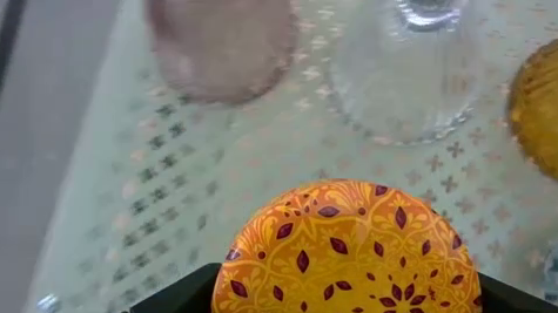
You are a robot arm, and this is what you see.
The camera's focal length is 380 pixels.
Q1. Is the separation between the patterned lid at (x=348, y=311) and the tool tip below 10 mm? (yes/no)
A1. No

